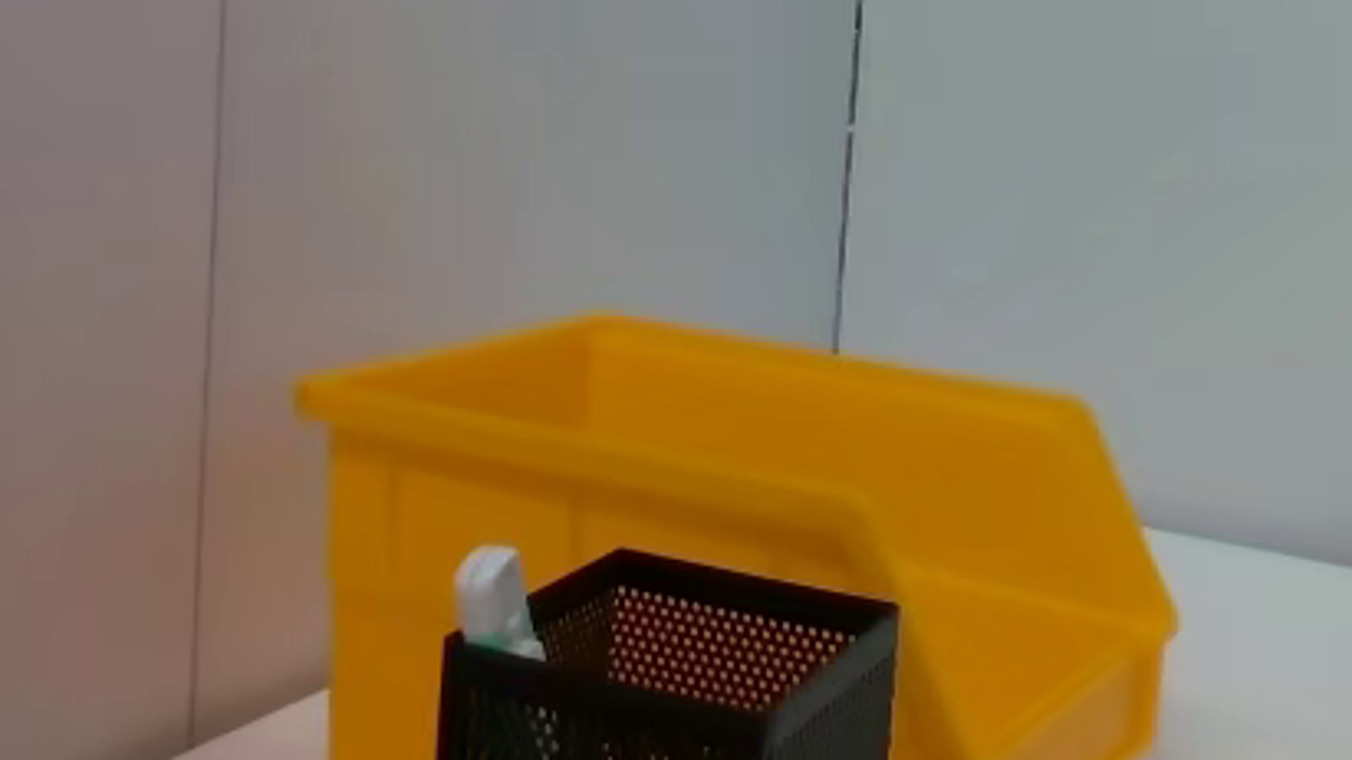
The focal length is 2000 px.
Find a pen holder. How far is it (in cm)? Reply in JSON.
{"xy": [695, 732], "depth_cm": 37.9}
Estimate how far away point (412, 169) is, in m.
0.680
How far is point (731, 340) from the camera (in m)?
0.653
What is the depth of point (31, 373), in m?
0.548
